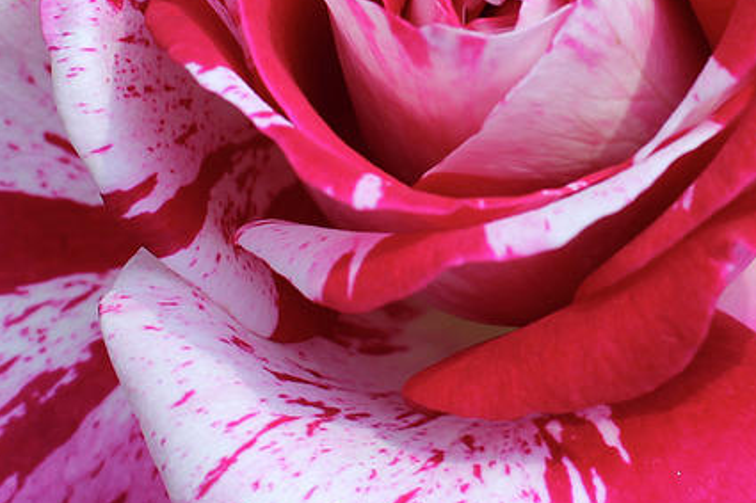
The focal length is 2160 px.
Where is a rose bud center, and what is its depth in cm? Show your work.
Position in the image: (509, 39)
Endpoints: (338, 57), (694, 25)
Apparent size = √((694 − 338)² + (57 − 25)²) = 357 px
Physical size ≈ 2.7 cm
Depth = focal length × physical size ÷ apparent size = 2160 × 2.7 ÷ 357 = 16.3 cm
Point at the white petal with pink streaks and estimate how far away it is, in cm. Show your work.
Position in the image: (468, 246)
Endpoints: (273, 267), (717, 132)
Apparent size = √((717 − 273)² + (267 − 132)²) = 464 px
Physical size ≈ 3.2 cm
Depth = focal length × physical size ÷ apparent size = 2160 × 3.2 ÷ 464 = 14.9 cm
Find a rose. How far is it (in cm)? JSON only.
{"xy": [509, 93], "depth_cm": 15.5}
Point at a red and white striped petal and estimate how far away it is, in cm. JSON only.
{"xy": [472, 486], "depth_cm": 15.4}
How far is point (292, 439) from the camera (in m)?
0.155
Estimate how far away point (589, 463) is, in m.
0.157
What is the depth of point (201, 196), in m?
0.167
